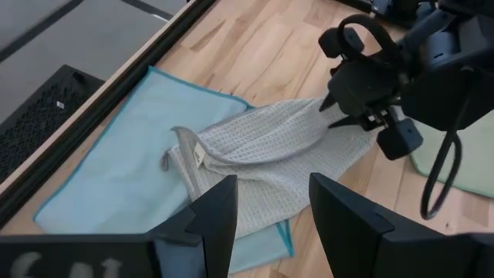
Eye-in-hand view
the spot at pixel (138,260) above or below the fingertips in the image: below
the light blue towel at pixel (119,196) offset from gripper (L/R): left 18.6 cm
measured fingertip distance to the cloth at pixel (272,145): 27.9 cm
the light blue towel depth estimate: 33.4 cm
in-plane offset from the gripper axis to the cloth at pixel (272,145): right 2.4 cm; down 8.3 cm
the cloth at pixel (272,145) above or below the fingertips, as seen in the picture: above
